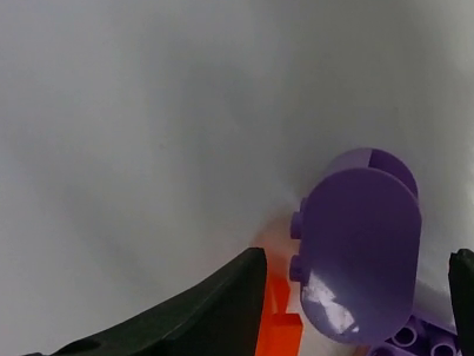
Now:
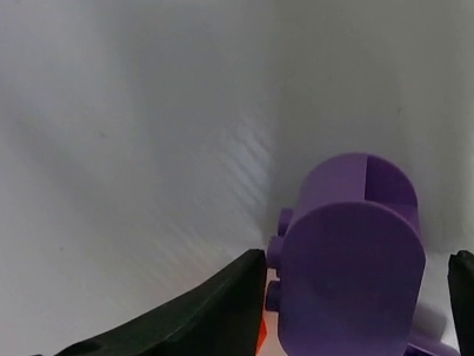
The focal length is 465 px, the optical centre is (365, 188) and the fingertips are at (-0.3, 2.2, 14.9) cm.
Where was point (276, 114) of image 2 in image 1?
[295, 119]
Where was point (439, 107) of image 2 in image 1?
[427, 105]
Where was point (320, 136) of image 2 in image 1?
[332, 135]
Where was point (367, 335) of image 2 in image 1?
[377, 292]
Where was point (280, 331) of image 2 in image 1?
[302, 299]
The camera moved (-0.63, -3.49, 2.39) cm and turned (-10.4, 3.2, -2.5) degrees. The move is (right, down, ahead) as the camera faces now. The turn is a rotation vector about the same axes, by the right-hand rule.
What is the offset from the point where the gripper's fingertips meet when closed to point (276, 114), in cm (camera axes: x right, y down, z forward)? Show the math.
In image 1: (295, 119)
Lens distortion: small
Corrected for the turn = (295, 119) rotated by (10.4, -3.2, 2.5) degrees = (269, 24)
Disparity in y = 24 - 114 = -90 px
Pixels from centre = 24 - 188 = -164 px
Depth = (focal length × move down - pixels from centre × move ahead) / disparity = (465 × (-3.49) - (-164) × 2.39) / (-90) = (-1622.85 - (-391.96)) / (-90) = -1230.89 / (-90) = 13.7 cm
Right of the camera = (x - centre x) × depth / focal length = (276 - 365) × 13.7 / 465 = -2.6 cm
Down from the camera = (y - centre y) × depth / focal length = (114 - 188) × 13.7 / 465 = -2.2 cm
Offset = (right, down, depth) - fingertips = (-2.6, -2.2, 13.7) - (-0.3, 2.2, 14.9) = (-2.3, -4.4, -1.2) cm
Between the fingers? no
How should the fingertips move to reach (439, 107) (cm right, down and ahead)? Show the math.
In image 1: (427, 105)
Lens distortion: small
Corrected for the turn = (427, 105) rotated by (10.4, -3.2, 2.5) degrees = (409, 17)
Disparity in y = 17 - 107 = -90 px
Pixels from centre = 17 - 188 = -171 px
Depth = (focal length × move down - pixels from centre × move ahead) / disparity = (465 × (-3.49) - (-171) × 2.39) / (-90) = (-1622.85 - (-408.69)) / (-90) = -1214.16 / (-90) = 13.5 cm
Right of the camera = (x - centre x) × depth / focal length = (439 - 365) × 13.5 / 465 = 2.1 cm
Down from the camera = (y - centre y) × depth / focal length = (107 - 188) × 13.5 / 465 = -2.4 cm
Offset = (right, down, depth) - fingertips = (2.1, -2.4, 13.5) - (-0.3, 2.2, 14.9) = (2.4, -4.6, -1.4) cm
Between the fingers? no
